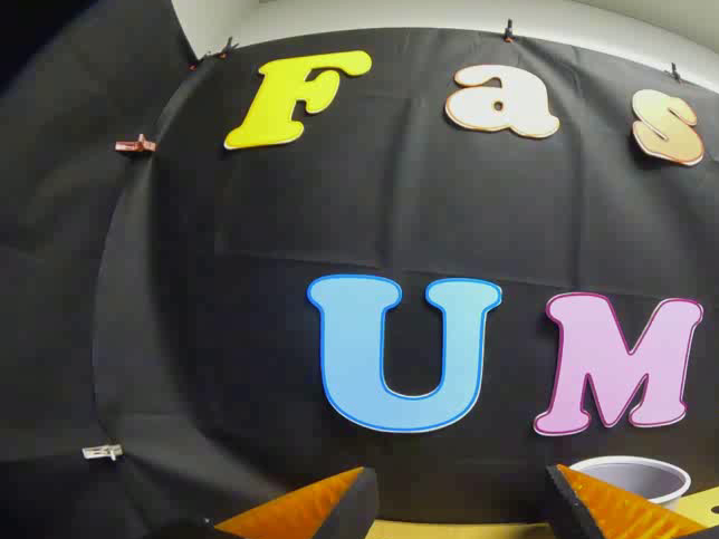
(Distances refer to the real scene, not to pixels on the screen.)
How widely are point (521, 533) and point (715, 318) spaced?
2.230 ft

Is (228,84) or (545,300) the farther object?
(228,84)

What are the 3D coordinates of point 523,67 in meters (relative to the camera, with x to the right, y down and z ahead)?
(0.310, -0.524, 0.614)

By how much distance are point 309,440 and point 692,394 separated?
76.9 centimetres

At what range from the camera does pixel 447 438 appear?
21.35 inches

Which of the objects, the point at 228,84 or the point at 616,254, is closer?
the point at 616,254

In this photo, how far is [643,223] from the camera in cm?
50.2

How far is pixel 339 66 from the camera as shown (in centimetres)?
68.1

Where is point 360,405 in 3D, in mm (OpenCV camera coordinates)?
(-9, 257, 565)

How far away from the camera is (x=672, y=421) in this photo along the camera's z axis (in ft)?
1.400

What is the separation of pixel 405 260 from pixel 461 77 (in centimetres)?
46.6

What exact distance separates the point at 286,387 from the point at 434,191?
47.2 cm

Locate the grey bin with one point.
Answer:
[638, 477]

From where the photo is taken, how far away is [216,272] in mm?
658

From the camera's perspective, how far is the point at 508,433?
20.39 inches

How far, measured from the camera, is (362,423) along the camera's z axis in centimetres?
56.0

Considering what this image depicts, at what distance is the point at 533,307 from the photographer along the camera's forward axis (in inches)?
21.21
